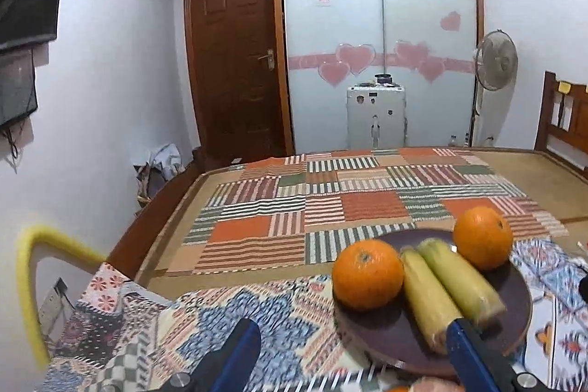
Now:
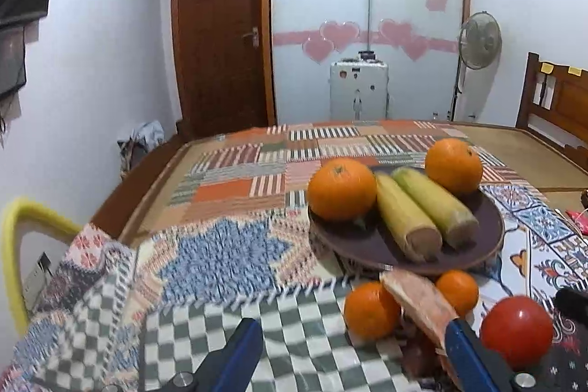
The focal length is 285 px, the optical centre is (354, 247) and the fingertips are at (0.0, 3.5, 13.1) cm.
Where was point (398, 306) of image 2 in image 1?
out of view
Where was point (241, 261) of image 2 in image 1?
[265, 345]
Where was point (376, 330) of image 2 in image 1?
out of view
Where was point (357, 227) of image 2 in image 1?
[383, 312]
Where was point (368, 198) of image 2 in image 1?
[394, 287]
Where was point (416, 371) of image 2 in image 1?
out of view
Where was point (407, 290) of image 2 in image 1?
out of view
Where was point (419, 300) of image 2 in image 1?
out of view
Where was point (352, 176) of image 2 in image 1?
[378, 265]
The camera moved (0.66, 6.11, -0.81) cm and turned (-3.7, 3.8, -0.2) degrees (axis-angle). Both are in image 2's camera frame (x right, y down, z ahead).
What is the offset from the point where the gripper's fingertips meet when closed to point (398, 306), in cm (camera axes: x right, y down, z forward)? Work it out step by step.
In image 1: out of view, so can't triangulate
Depth ≈ 17.6 cm
Right of the camera ≈ 2.7 cm
Down from the camera ≈ 3.8 cm
Offset = (right, down, depth) − fingertips = (2.7, 3.8, 17.6) − (0.0, 3.5, 13.1) = (2.7, 0.3, 4.5) cm
Between the fingers? no
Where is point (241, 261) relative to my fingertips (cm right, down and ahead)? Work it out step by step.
In image 1: (265, 345)
Lens distortion: too large to triangulate
Depth ≈ 24.9 cm
Right of the camera ≈ -10.5 cm
Down from the camera ≈ 1.3 cm
Offset = (right, down, depth) − fingertips = (-10.5, 1.3, 24.9) − (0.0, 3.5, 13.1) = (-10.5, -2.2, 11.8) cm
Between the fingers? no
